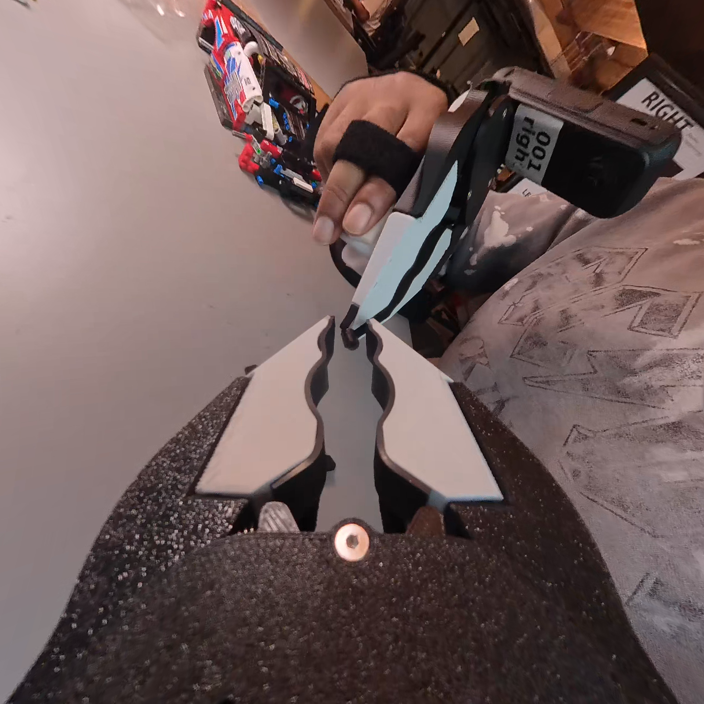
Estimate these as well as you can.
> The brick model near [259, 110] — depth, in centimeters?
32.2 centimeters
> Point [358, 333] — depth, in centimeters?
16.1 centimeters
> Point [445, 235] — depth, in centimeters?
18.7 centimeters
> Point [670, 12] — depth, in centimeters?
283.9 centimeters
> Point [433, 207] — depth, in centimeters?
15.2 centimeters
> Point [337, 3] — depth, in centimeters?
203.7 centimeters
